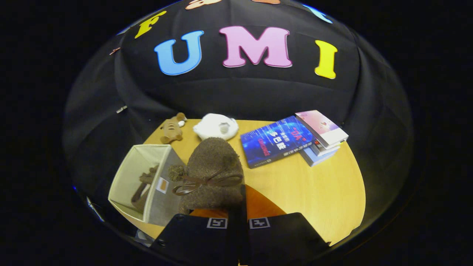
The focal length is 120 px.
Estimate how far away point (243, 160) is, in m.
0.460
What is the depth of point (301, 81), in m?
0.546
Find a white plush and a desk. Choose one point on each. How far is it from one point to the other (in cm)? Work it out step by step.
White plush: at (216, 126), depth ≈ 48.0 cm
Desk: at (314, 191), depth ≈ 31.4 cm
Offset in the image plane ≈ 43.2 cm
Depth offset = 48.0 - 31.4 = 16.6 cm
Total distance = √(offset in the image plane² + depth offset²) = √(43.2² + 16.6²) = 46.3 cm
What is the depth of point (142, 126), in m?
0.819
